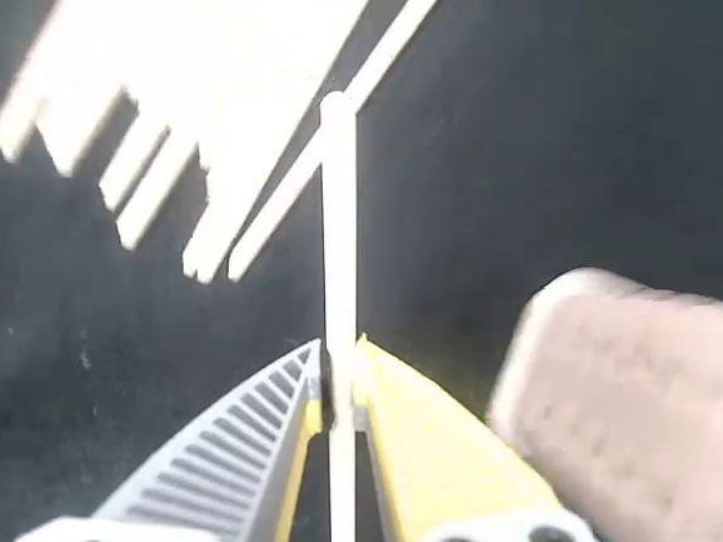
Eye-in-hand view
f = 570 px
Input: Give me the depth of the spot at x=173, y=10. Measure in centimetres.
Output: Roughly 18.7 centimetres.
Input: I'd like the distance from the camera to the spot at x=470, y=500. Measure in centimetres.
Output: Roughly 8.4 centimetres.
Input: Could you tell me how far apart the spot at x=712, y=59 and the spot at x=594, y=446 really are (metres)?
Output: Roughly 0.157 metres.
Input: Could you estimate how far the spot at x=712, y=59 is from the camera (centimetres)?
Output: Roughly 21.7 centimetres.
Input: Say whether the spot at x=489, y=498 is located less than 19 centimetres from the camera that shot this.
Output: Yes.
